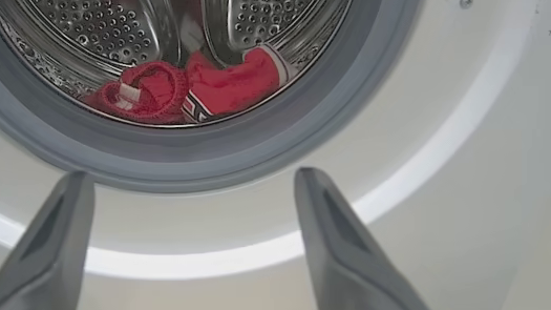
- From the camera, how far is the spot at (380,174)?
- 421 mm.
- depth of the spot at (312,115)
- 388 mm.
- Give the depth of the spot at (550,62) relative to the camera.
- 371 mm.
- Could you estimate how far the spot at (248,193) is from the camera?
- 422 mm.
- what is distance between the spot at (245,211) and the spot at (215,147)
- 61 mm.
